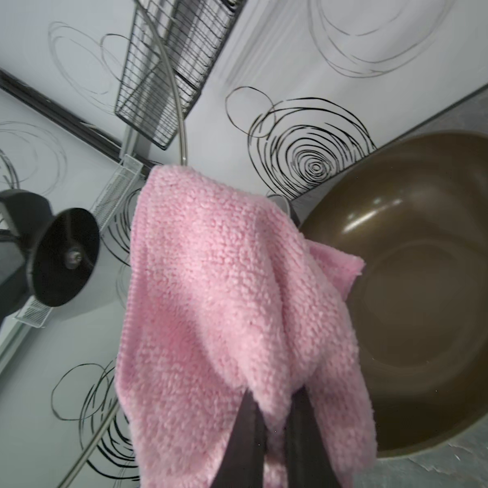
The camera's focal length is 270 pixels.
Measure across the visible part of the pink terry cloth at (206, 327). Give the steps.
True size ≈ 8.1 cm
Edge pixels: (123, 327), (351, 327)
Size in the image = 351 - 123 = 228 px
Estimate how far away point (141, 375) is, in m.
0.093
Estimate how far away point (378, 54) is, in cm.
42.8
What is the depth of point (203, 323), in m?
0.095
